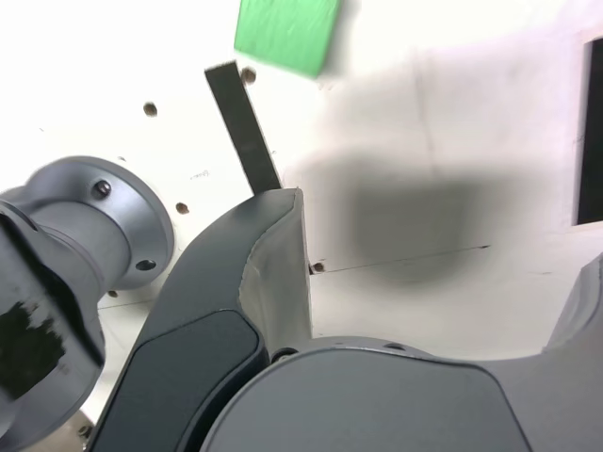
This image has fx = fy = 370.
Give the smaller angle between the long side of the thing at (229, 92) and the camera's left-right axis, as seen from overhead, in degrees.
About 72°
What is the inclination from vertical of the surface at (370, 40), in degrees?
About 90°
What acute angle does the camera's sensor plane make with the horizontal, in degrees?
About 31°
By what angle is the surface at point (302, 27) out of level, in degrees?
About 1°
